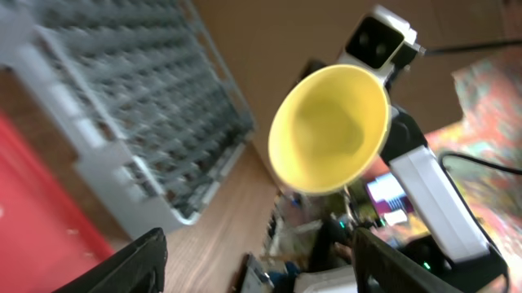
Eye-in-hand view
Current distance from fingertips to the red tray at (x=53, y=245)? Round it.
35 centimetres

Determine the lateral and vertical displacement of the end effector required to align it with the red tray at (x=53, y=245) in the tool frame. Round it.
26 centimetres to the left, 18 centimetres down

